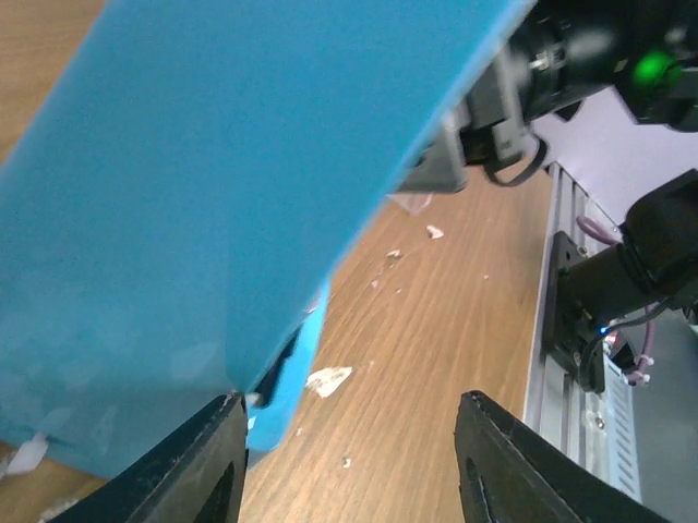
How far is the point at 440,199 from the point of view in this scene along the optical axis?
380mm

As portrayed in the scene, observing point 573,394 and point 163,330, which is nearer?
point 163,330

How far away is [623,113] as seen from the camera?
1.898 feet

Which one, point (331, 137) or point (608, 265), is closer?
point (331, 137)

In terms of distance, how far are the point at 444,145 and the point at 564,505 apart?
0.122m

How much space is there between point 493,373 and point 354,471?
5.56 inches

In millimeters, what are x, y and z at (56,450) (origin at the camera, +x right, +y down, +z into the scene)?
(-92, 58, 134)

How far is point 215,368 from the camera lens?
10.1 cm

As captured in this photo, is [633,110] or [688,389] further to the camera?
[688,389]

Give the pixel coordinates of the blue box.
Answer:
(218,218)

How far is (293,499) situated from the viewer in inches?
6.95

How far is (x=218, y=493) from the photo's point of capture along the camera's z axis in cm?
8.1

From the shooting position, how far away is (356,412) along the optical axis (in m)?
0.216

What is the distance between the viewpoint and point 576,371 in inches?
13.95

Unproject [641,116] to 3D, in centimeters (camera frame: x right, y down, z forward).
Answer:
(14.7, -7.5, 21.1)

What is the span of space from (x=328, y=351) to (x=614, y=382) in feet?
1.034

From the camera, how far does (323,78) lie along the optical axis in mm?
75

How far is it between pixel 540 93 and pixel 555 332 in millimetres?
231
